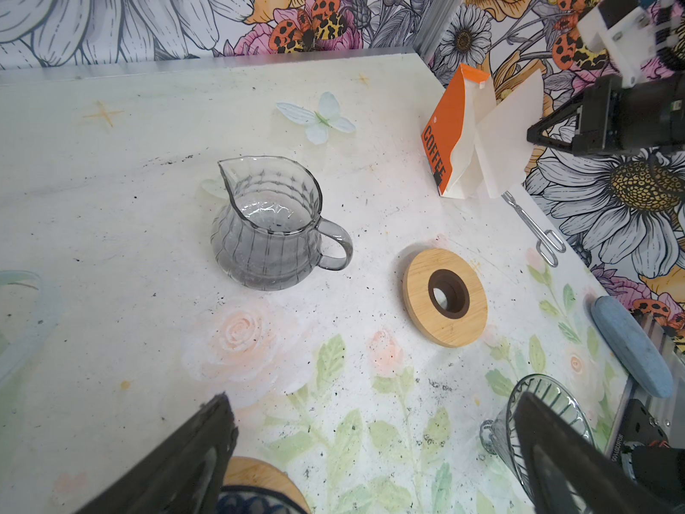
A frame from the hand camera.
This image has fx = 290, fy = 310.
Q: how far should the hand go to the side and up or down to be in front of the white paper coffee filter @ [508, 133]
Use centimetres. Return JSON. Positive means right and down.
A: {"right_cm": 18.6, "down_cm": -4.1}
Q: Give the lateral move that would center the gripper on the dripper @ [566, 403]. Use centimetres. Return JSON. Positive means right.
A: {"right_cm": 19.8}
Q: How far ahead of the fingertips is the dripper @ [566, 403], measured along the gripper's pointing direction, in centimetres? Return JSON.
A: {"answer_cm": 13.4}
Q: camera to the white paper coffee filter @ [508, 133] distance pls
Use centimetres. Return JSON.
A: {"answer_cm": 39.4}
